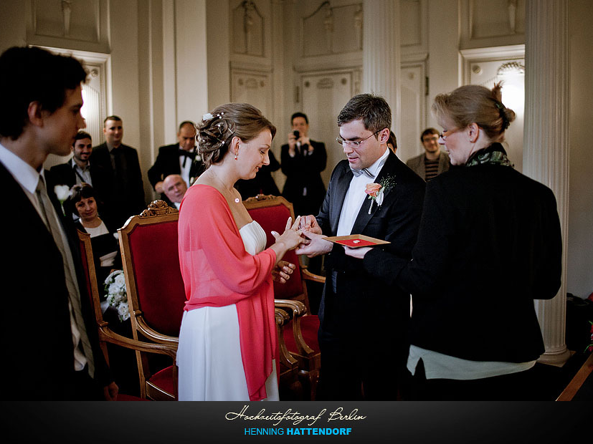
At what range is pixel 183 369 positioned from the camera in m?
1.91

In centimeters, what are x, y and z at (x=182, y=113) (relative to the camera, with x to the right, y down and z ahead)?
(-134, -128, 654)

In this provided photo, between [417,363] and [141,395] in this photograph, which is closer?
[417,363]

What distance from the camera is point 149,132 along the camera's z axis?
21.3 feet

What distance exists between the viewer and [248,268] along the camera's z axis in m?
1.78

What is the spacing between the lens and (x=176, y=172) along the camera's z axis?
582cm

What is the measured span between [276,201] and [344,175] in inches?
37.6

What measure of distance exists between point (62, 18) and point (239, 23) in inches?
88.9

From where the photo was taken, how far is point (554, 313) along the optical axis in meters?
4.25

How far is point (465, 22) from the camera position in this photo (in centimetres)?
650

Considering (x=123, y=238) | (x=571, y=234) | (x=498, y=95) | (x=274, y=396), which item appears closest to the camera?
(x=498, y=95)

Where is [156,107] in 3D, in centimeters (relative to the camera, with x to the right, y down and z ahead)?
(-164, -134, 652)

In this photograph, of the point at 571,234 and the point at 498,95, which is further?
the point at 571,234

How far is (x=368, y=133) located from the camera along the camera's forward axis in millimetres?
2242

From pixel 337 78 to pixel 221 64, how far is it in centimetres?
166

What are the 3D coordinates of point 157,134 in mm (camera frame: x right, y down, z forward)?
(-1632, -1031, 6515)

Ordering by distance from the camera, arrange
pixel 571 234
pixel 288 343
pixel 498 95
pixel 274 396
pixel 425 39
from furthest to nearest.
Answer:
pixel 425 39
pixel 571 234
pixel 288 343
pixel 274 396
pixel 498 95

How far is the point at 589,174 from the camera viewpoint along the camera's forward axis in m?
5.65

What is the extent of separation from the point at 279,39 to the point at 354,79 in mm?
1226

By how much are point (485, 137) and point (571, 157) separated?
471 cm

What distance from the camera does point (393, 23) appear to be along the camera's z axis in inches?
200

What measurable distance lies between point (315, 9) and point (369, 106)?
5943mm

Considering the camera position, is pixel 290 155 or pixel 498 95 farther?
pixel 290 155
